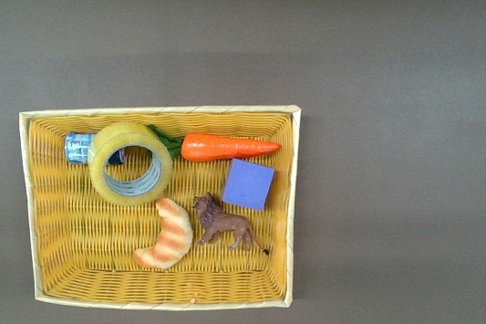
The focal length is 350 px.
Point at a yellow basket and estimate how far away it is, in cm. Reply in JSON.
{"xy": [161, 112], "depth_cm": 48.7}
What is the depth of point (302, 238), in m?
0.57
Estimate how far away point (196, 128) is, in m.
0.52
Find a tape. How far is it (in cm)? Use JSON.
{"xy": [100, 167], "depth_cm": 46.5}
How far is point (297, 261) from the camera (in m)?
0.58
